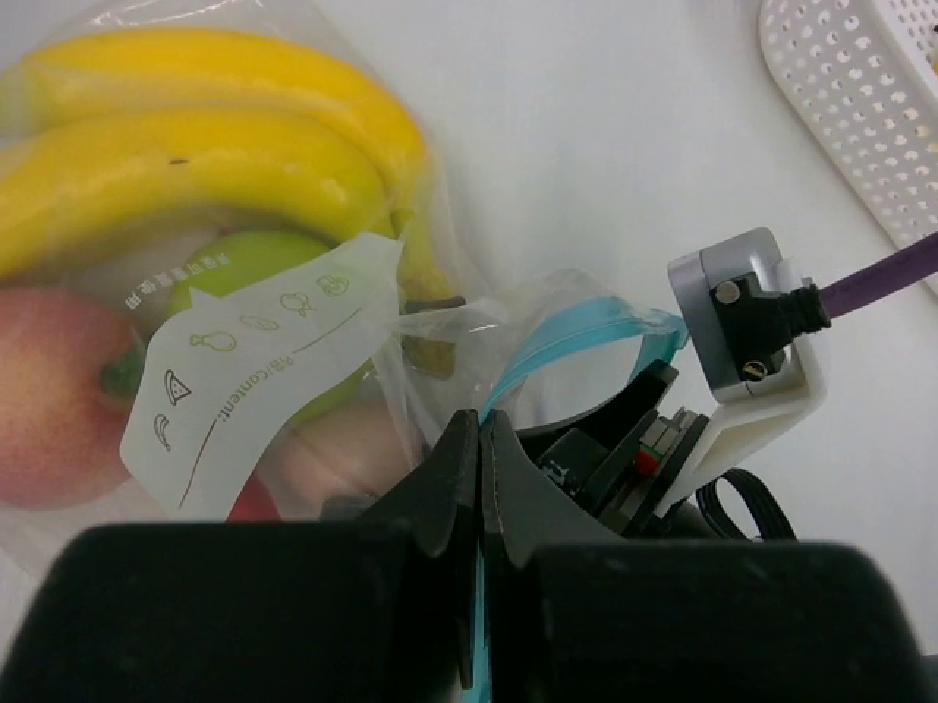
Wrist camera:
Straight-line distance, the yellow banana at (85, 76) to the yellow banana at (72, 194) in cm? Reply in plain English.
They're about 4.7 centimetres apart.
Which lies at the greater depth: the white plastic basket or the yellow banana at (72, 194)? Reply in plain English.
The white plastic basket is more distant.
